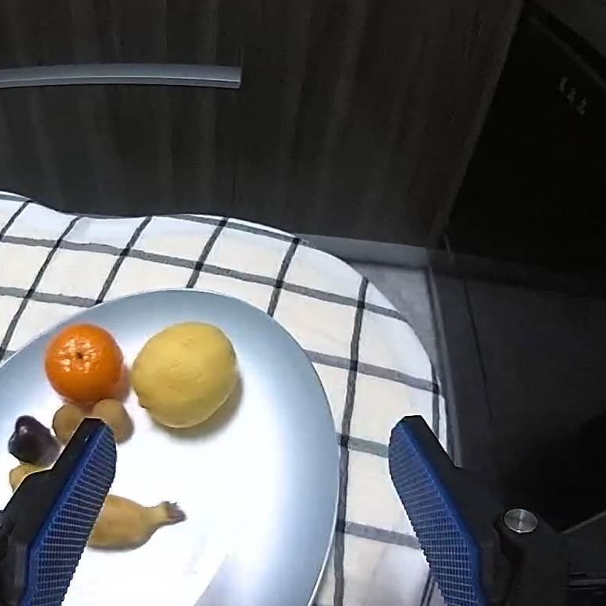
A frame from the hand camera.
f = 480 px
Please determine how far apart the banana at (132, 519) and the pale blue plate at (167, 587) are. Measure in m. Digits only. 0.043
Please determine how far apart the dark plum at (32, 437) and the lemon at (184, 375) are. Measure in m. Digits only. 0.097
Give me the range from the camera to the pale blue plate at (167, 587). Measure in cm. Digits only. 21.6
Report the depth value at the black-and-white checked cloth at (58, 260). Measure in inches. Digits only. 14.3
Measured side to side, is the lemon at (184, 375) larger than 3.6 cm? yep
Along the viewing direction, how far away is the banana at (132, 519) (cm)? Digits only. 22.2
